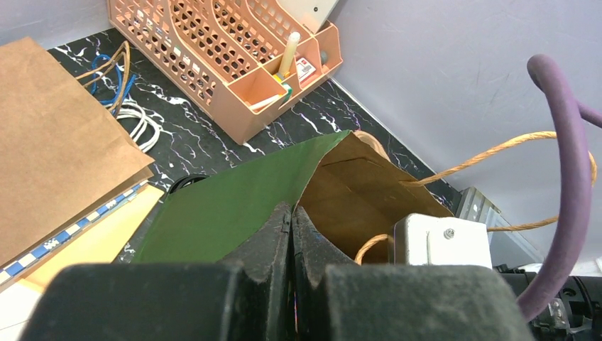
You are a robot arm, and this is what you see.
Prompt: Camera-to-spot at (89, 86) range? Answer in a sentence.
Response: The spot at (89, 86) sits about 45.6 cm away.

Prompt: Identify the one closer to the camera: the spot at (214, 51) or the spot at (45, 67). Answer in a sentence.
Response: The spot at (45, 67) is closer to the camera.

Prompt: Distance of the spot at (361, 197) from the lens? Answer in a sentence.
Response: I'd say 24.6 cm.

Prompt: Which of these two is further from the camera: the spot at (258, 139), the spot at (428, 124)? Answer in a sentence.
Response: The farther one is the spot at (428, 124).

Prompt: Estimate the distance that separates the spot at (428, 124) and the spot at (396, 209). Tell me briefly.
Response: Roughly 50.2 cm in a straight line.

